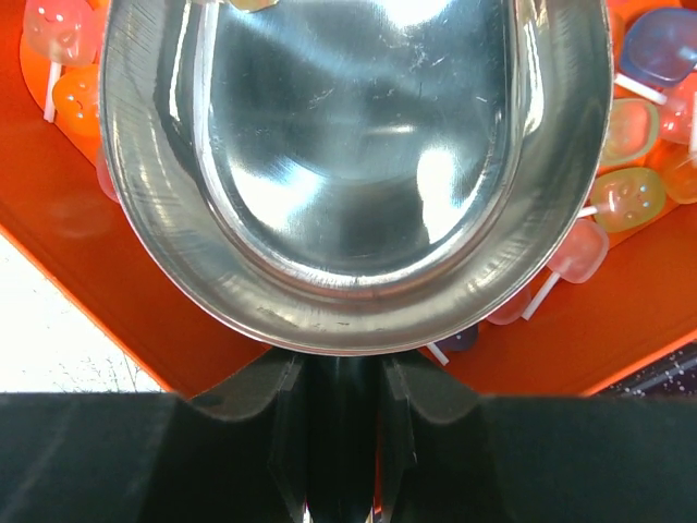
Operator: i need the depth for the surface at (562,80)
Robot: about 4.0 inches
Operator: how far away is the surface at (492,250) from the camera in this shot
Robot: about 4.2 inches
Operator: Estimate the distance from the camera to the surface at (222,372).
Robot: about 6.0 inches
Operator: What depth does the camera see the surface at (119,379) at?
Robot: about 7.3 inches
Operator: Along the viewing direction, how far away is the surface at (159,471)?
Robot: about 1.5 inches
Operator: Is the surface at (501,287) in excess of 2 inches from the lens? (yes/no)
Robot: yes
Operator: How far does the camera sit from the surface at (119,382)?
Robot: about 7.3 inches
